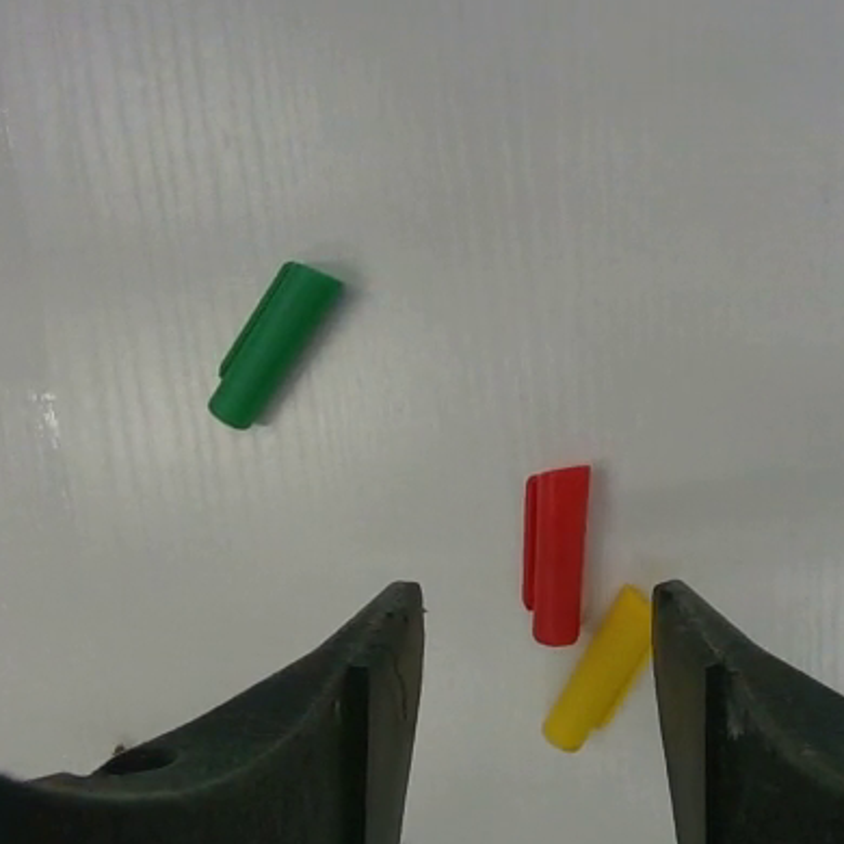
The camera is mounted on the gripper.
1. Which side should I shove the yellow cap at (611, 661) from, right or left, so it slides out of the frame across the more distant side edge?
(a) left
(b) right
b
2. For someone facing the camera, would it be right to tell them the green cap at (304, 293) is on their right compared to the yellow cap at (611, 661)?
(a) no
(b) yes
b
3. With pixel rows counted downward from the top edge, which has the larger row number, the green cap at (304, 293) or the yellow cap at (611, 661)?
(a) the yellow cap
(b) the green cap
a
